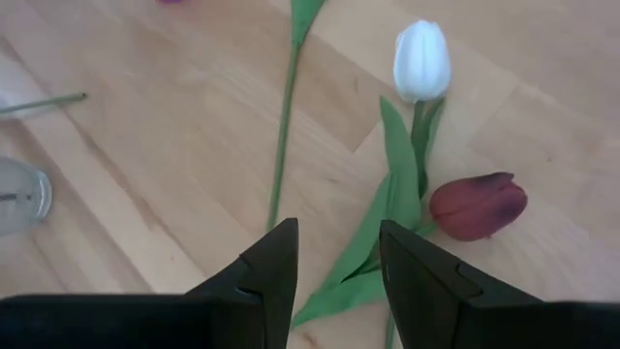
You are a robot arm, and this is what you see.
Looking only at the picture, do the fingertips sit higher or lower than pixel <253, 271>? In the picture, the fingertips appear higher than pixel <253, 271>.
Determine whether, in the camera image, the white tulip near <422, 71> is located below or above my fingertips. The white tulip near <422, 71> appears above the fingertips in the camera image.
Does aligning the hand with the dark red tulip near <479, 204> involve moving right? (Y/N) Y
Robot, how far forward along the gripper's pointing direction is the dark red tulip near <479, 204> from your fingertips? For the fingertips to be even with the dark red tulip near <479, 204>, the arm must advance 4.6 centimeters.
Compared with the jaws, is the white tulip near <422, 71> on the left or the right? The white tulip near <422, 71> lies to the gripper's right.
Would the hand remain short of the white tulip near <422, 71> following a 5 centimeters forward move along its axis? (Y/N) Y
